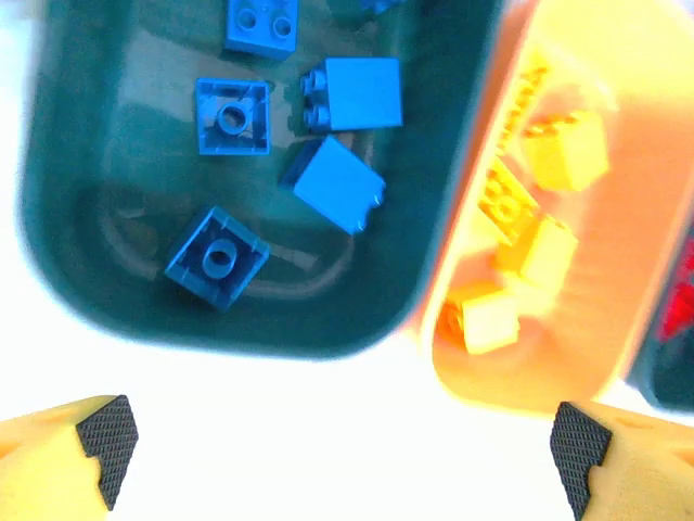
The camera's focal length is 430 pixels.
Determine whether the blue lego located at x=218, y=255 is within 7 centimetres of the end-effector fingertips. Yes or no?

no

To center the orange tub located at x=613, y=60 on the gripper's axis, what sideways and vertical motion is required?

right 174 millimetres / up 71 millimetres

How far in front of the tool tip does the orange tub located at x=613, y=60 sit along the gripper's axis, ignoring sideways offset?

roughly 235 millimetres

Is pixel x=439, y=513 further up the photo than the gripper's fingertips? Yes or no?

no

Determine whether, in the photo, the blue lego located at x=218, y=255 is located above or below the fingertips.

above

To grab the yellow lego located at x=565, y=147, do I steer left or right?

right

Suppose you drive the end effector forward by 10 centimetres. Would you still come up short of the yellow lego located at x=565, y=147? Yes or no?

yes

